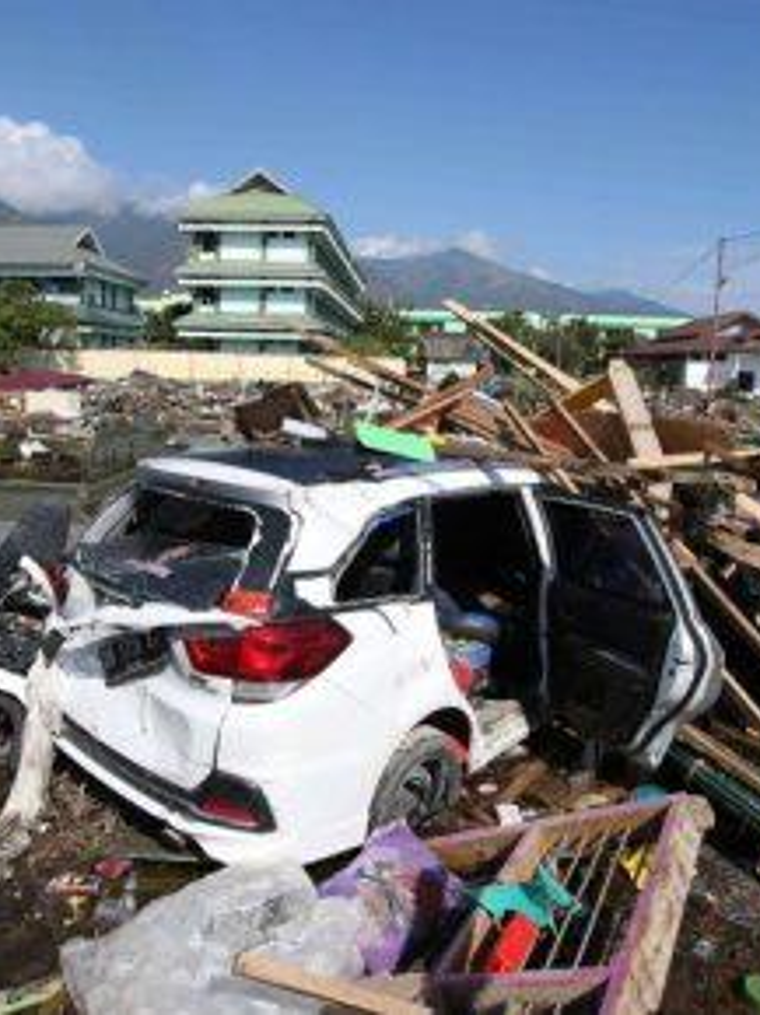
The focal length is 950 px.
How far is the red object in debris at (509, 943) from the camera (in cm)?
334.4
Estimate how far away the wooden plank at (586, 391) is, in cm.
639.1
